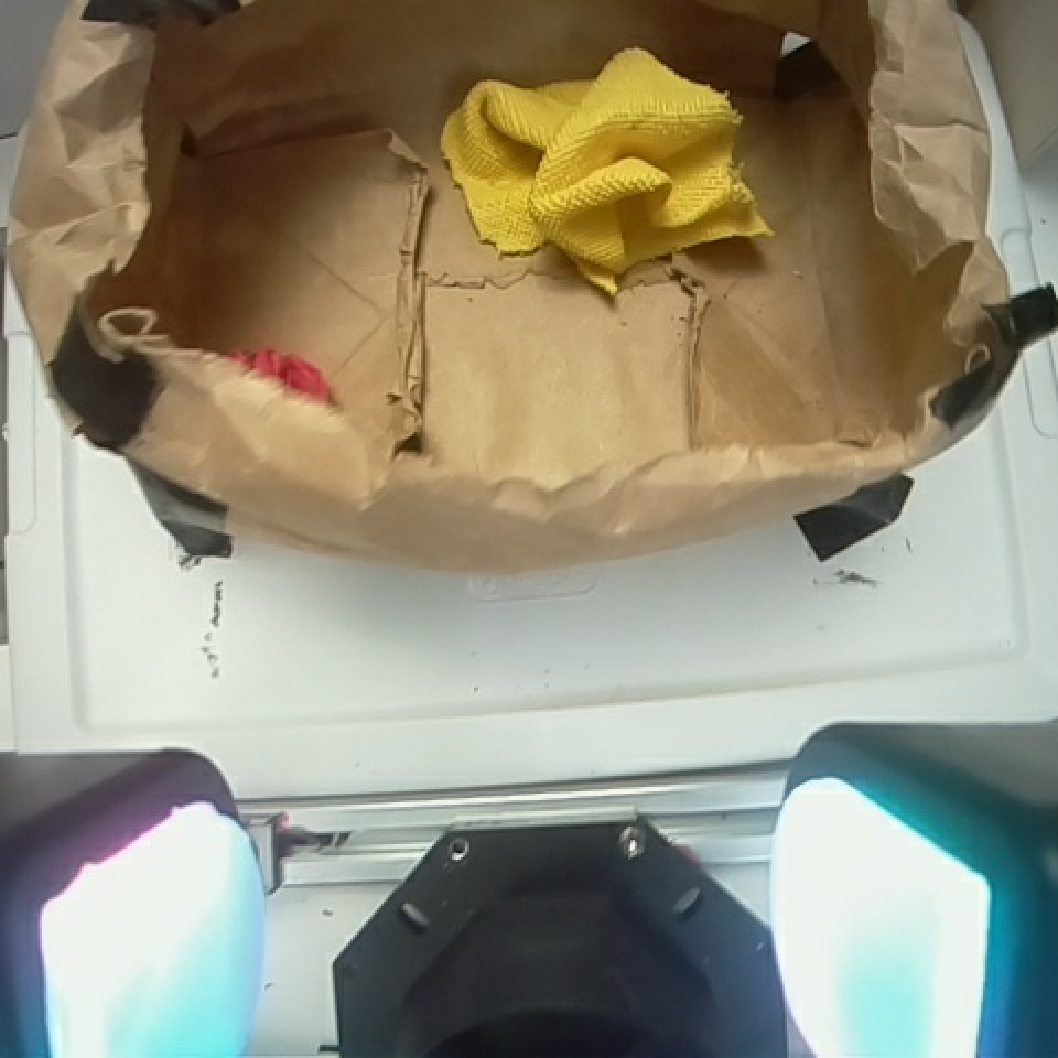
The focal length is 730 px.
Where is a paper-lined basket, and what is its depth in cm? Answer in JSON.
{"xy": [543, 519], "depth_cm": 14.3}
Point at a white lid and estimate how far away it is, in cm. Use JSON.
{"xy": [543, 664], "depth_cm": 26.8}
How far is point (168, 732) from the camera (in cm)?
27.4
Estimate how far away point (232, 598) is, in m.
0.277
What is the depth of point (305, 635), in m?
0.274
